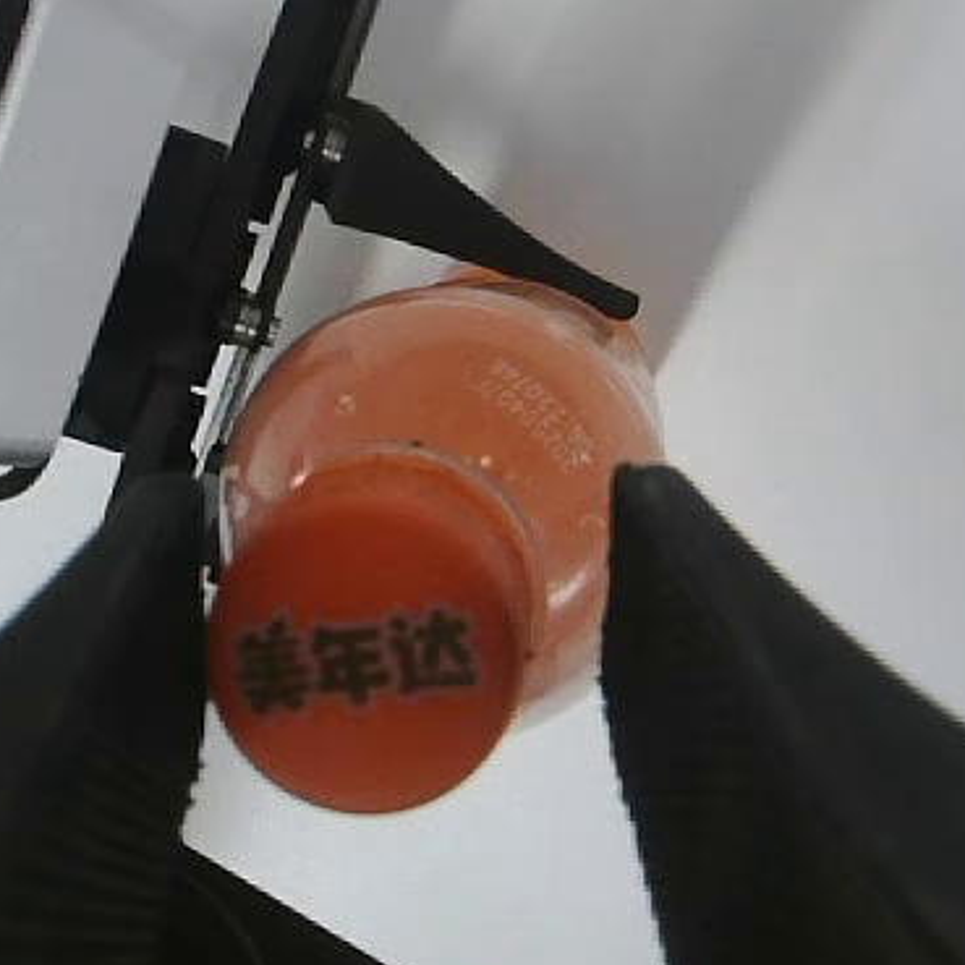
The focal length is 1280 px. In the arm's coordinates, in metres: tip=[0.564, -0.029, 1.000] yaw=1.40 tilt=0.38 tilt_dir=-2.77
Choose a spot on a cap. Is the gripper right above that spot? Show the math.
Cap: at (370, 668)
Going straight down, the gripper lands at: (412, 570)
Offset right in the picture: about -0.002 m
Offset up in the picture: about -0.006 m
Picture right, in the arm's axes = (cos(yaw), sin(yaw)) = (cos(1.40), sin(1.40)) = (0.170, 0.985)
Picture up, in the arm's axes = (-sin(yaw), cos(yaw)) = (-0.985, 0.170)
Move = offset right * picture right + offset up * picture up = -0.002 * (0.170, 0.985) + (-0.006) * (-0.985, 0.170) = (0.006, -0.003) m
New position = tip + move = (0.564, -0.029) + (0.006, -0.003) = (0.570, -0.032) m
Length of the move = sqrt(0.006^2 + (-0.003)^2) = 0.007 m
Lined up (within 0.02 m)? 0.007 < 0.02, so yes
